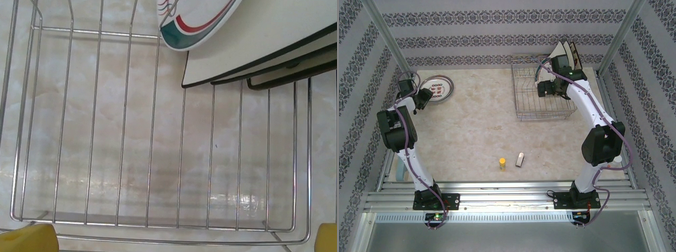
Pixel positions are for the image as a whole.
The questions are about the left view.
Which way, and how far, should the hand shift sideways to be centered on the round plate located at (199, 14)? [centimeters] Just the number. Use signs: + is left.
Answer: -1.2
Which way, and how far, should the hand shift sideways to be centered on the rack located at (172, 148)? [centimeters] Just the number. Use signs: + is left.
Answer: 1.4
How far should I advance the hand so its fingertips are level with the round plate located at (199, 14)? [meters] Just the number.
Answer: 0.175
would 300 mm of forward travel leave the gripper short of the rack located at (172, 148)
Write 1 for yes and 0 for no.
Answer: 0
